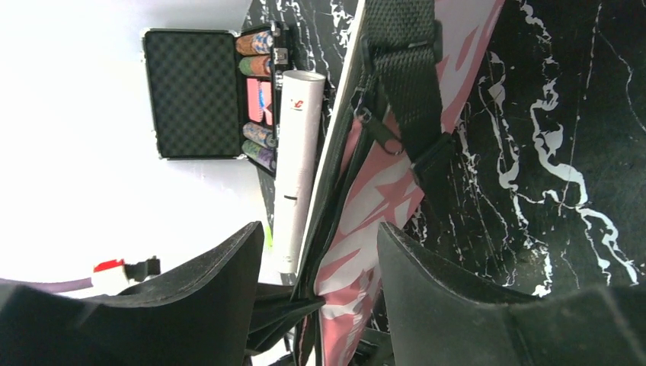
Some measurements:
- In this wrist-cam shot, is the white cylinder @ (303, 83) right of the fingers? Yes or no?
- no
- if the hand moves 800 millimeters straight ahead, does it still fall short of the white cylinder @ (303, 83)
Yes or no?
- no
